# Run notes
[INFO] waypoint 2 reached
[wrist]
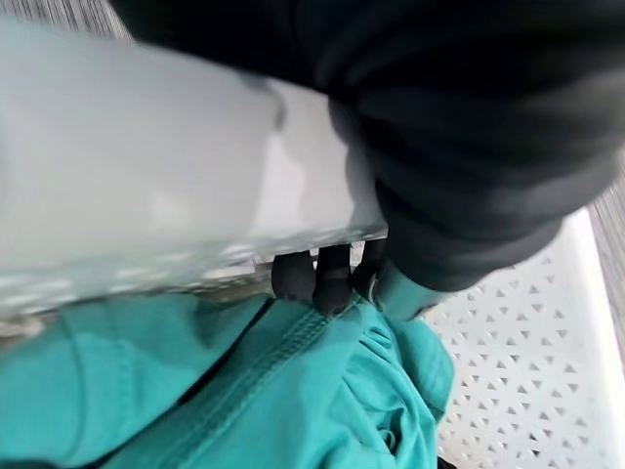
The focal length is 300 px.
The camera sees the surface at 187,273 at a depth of 8.6 cm.
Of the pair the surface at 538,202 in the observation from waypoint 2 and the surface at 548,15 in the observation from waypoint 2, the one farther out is the surface at 538,202 in the observation from waypoint 2.
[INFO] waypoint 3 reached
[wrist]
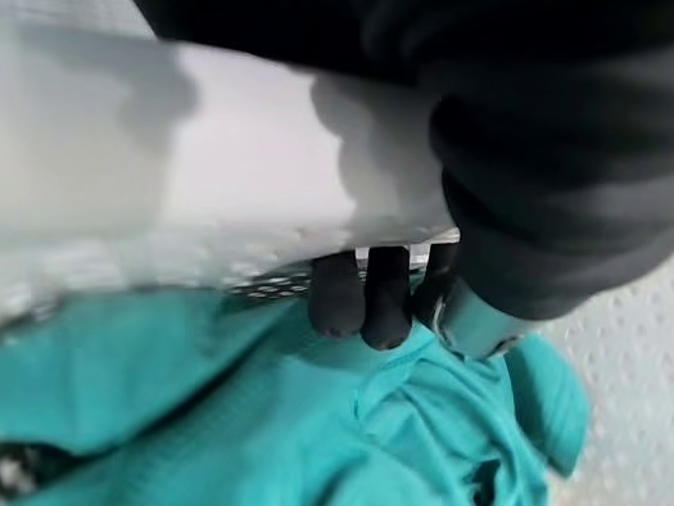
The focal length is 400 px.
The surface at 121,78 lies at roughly 6.0 cm from the camera.
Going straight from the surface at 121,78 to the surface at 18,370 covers 9.9 cm.
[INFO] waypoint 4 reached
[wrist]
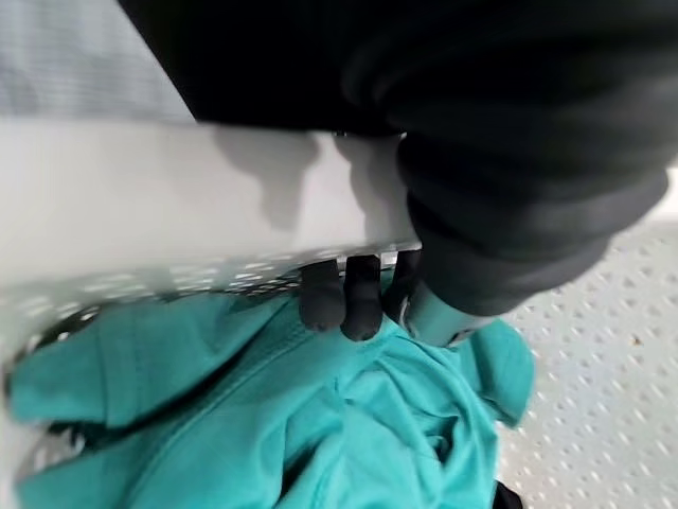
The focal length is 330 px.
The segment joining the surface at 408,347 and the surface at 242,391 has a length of 9.9 cm.
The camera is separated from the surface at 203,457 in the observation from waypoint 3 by 12.0 cm.
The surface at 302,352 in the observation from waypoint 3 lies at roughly 14.5 cm from the camera.
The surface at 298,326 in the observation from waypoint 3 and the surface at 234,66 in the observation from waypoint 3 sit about 10.1 cm from each other.
